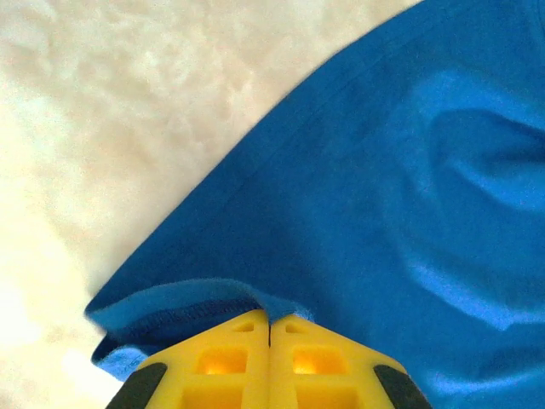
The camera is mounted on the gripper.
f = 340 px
A string stretched from pixel column 367, row 340 to the shirt near column 383, row 187 would measure 9.8 centimetres.
Pixel column 321, row 116 is at a depth of 19.2 centimetres.
The shirt near column 383, row 187 has a depth from the camera of 20.6 centimetres.
In the comparison between the hem near column 271, row 318 and pixel column 106, row 41, the closer to the camera is the hem near column 271, row 318.
Checking pixel column 367, row 340 against pixel column 23, row 388, the one with less depth is pixel column 23, row 388.
Pixel column 459, row 61 appears at a camera distance of 21.9 centimetres.
